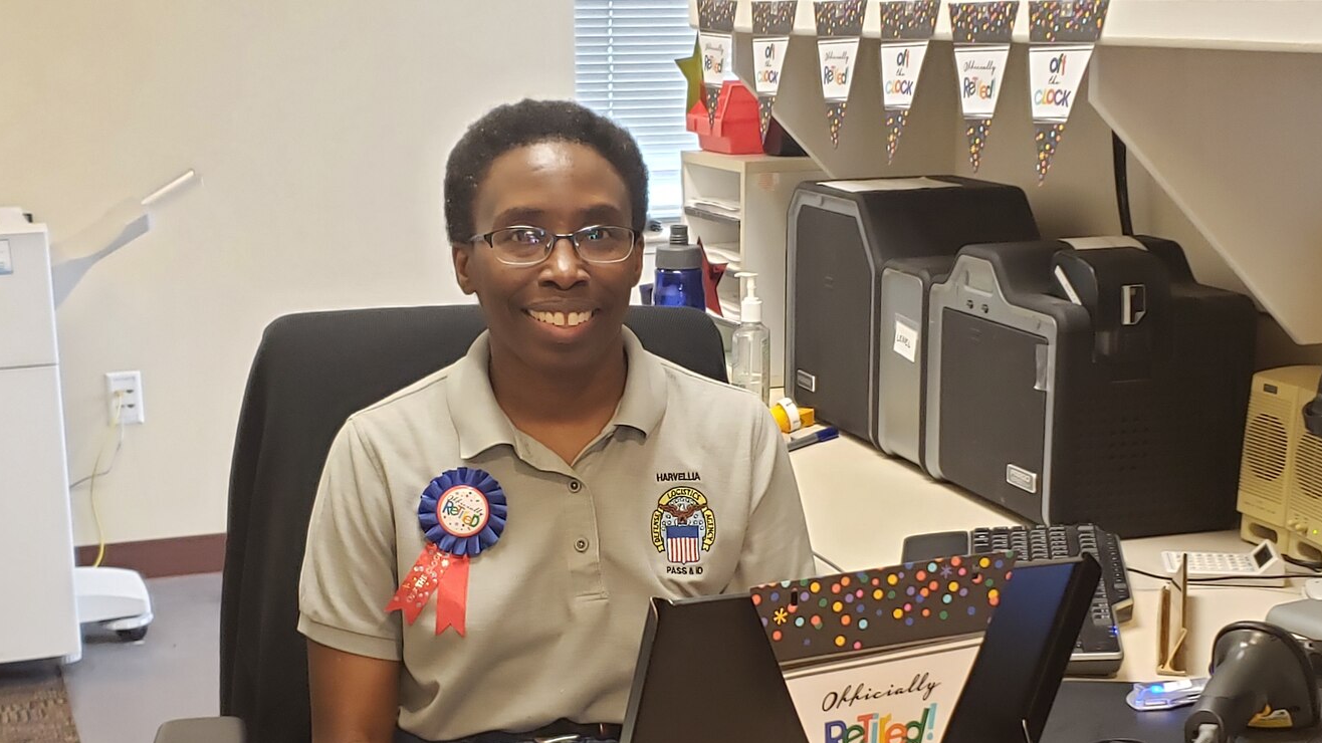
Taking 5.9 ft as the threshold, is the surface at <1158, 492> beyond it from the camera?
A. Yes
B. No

A

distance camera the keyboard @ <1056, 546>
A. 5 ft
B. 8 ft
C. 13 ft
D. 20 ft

B

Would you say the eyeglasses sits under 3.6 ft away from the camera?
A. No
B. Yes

A

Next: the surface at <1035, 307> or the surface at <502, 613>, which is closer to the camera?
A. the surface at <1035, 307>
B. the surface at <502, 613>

B

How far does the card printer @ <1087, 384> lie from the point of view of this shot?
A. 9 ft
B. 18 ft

A

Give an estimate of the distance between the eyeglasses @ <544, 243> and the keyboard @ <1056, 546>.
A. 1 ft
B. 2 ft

B

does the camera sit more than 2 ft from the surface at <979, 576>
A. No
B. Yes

B

